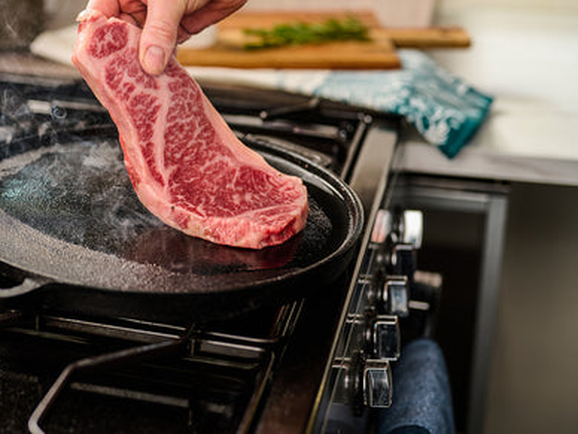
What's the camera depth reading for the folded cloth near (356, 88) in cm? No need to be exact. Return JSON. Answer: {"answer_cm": 126}
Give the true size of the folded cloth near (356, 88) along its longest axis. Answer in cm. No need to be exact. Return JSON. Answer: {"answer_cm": 46}
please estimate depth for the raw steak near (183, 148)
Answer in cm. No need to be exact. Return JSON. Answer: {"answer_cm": 102}
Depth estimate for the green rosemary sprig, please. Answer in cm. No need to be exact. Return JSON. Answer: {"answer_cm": 138}
